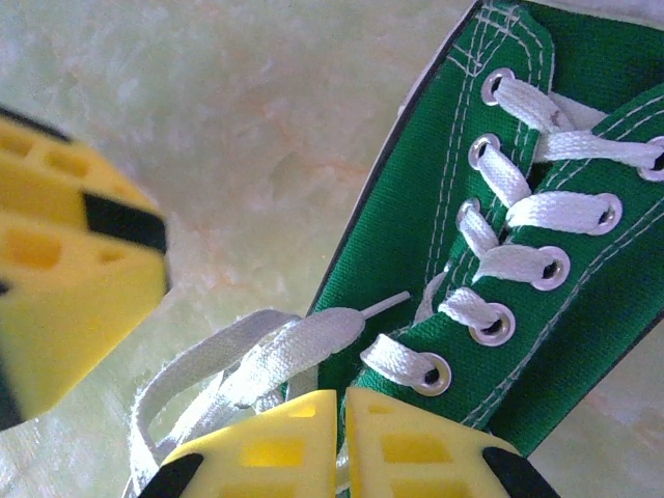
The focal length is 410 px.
Q1. Depth to the shoe at (x=582, y=343), please. I need it in mm. Leave out the unit.
A1. 88

Q2. What's the as-the-crow-flies distance from the shoe at (x=582, y=343) to the thin aglet at (x=389, y=304)? I need it in mm. Leave out the unit.
A2. 47

Q3. Based on this photo, what's the distance between the spot at pixel (x=91, y=142) and the spot at pixel (x=249, y=40)? I need it in mm. Leave out the unit.
A3. 103

Q4. How much more depth does the thin aglet at (x=389, y=304) have than the spot at pixel (x=599, y=287)? I need it in mm. Leave out the unit.
A4. 26

Q5. Which is closer: the spot at pixel (x=512, y=226), the spot at pixel (x=151, y=67)?
A5. spot at pixel (x=512, y=226)

Q6. Tell me if the spot at pixel (x=522, y=140) is farther away than the spot at pixel (x=91, y=142). Reply YES or NO.
A6. NO

